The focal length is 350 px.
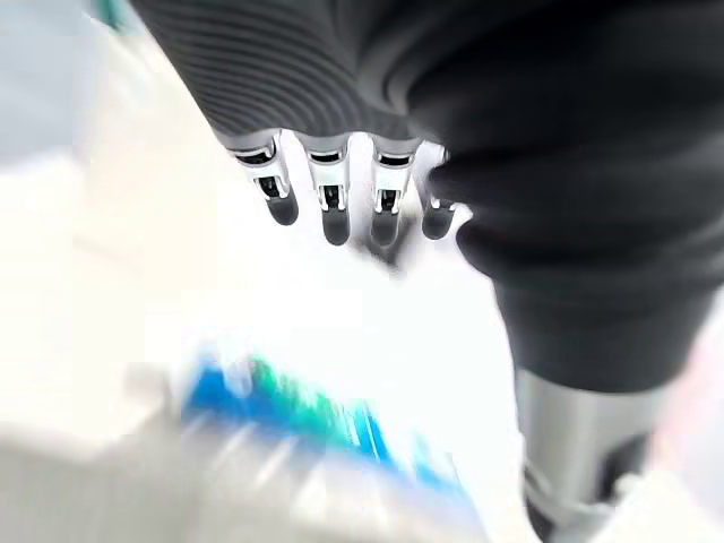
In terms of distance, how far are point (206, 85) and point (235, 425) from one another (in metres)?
0.18

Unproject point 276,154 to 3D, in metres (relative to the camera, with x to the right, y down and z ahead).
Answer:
(-0.034, -0.051, 0.129)

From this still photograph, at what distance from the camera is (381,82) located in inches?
2.72

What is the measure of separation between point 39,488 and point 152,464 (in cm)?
5.0

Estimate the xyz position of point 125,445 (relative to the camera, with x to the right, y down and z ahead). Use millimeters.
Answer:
(-126, 79, 184)

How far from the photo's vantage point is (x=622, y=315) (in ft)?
0.20

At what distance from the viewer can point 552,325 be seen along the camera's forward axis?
0.231ft

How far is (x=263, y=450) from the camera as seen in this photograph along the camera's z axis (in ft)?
0.69

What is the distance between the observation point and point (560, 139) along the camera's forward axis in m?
0.05

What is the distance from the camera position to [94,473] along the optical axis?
6.93 inches

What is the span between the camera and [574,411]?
0.08m

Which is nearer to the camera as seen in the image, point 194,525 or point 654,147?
point 654,147

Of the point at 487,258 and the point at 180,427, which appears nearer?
the point at 487,258

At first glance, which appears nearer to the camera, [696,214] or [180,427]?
[696,214]

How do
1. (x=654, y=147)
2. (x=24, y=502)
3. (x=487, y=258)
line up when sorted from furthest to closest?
1. (x=24, y=502)
2. (x=487, y=258)
3. (x=654, y=147)

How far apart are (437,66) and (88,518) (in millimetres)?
241

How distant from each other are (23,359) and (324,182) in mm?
181

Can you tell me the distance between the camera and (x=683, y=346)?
66mm

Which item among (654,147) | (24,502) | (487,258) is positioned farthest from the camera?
(24,502)

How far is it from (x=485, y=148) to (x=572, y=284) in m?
0.03

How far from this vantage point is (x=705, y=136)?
46mm

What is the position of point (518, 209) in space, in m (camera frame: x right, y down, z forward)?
(0.026, -0.014, 0.061)

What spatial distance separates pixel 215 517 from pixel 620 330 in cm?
21.1
